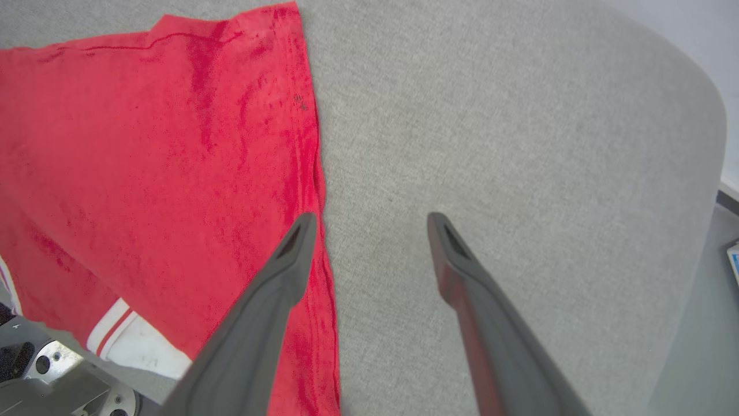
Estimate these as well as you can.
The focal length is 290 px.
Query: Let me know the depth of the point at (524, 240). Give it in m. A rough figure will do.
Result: 0.22 meters
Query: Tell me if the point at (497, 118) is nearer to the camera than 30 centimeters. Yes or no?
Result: yes
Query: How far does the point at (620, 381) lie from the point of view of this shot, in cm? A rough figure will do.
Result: 22 centimeters
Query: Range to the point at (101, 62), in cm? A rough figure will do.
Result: 22 centimeters
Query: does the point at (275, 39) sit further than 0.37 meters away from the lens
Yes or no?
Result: no
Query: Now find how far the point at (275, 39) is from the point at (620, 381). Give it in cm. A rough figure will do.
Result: 39 centimeters
